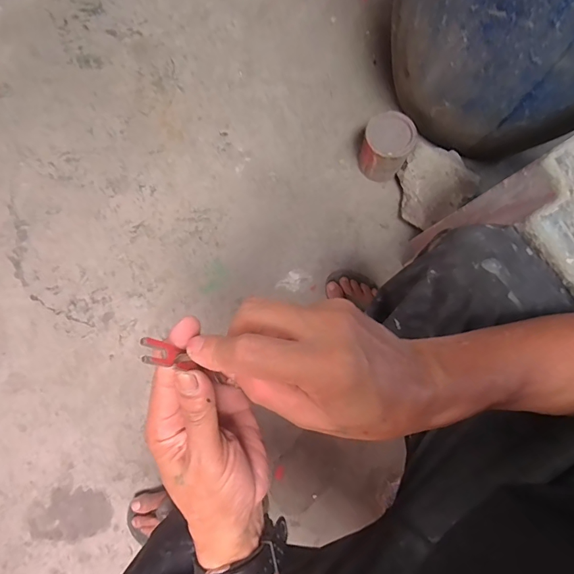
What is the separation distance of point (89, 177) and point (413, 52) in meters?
0.715

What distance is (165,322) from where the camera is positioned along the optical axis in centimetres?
82.8

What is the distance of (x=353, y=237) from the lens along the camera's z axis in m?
0.859

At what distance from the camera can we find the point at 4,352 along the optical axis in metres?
0.819

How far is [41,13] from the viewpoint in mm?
942

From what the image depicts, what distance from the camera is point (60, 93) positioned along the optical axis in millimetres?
903

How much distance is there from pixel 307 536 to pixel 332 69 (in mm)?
998

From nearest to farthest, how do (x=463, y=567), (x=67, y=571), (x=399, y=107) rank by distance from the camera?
1. (x=463, y=567)
2. (x=67, y=571)
3. (x=399, y=107)

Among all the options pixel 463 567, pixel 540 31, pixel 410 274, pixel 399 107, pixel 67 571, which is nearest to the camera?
pixel 463 567

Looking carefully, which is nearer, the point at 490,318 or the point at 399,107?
the point at 490,318

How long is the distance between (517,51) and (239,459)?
0.633 m

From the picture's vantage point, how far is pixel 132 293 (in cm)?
84.3

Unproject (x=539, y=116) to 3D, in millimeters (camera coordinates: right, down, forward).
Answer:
(414, -279, 644)

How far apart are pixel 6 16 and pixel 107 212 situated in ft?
1.822

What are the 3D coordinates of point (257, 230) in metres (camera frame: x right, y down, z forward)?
(-0.065, -0.125, 0.870)

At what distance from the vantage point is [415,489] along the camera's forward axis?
0.396 meters

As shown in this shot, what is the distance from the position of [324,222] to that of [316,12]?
1.740 feet

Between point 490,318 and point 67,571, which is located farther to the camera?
point 67,571

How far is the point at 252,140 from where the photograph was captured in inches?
35.73

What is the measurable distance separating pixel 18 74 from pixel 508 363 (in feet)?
3.754

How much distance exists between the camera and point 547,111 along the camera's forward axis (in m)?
0.628

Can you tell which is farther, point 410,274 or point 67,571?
point 67,571

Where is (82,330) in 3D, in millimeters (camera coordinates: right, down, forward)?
(-431, 91, 828)
